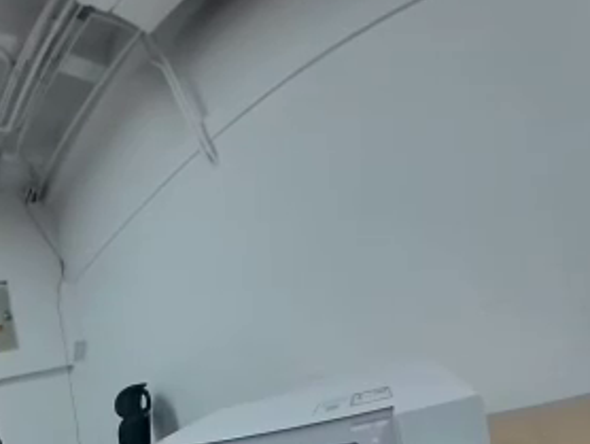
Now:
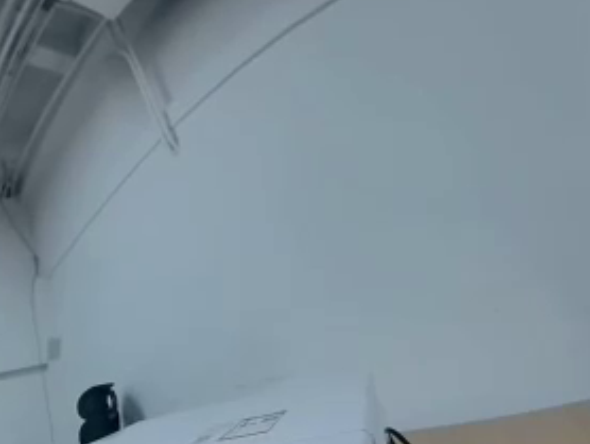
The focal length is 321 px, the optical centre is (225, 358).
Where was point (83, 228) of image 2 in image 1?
[115, 233]
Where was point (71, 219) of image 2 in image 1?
[101, 225]
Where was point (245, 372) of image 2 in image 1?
[282, 372]
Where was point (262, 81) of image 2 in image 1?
[300, 100]
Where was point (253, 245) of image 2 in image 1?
[293, 253]
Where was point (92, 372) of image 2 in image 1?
[121, 373]
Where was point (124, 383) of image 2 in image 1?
[155, 383]
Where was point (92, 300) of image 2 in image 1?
[123, 303]
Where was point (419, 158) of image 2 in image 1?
[448, 178]
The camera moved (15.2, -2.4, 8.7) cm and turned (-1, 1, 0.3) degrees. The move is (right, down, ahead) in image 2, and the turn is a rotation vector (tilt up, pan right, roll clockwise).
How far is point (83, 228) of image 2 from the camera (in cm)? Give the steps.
Match in image 1: (115, 233)
Lens distortion: too large to triangulate
Depth by eye ≈ 203.4 cm
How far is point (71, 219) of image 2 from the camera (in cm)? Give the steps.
Match in image 1: (101, 225)
Lens distortion: too large to triangulate
Depth by eye ≈ 214.4 cm
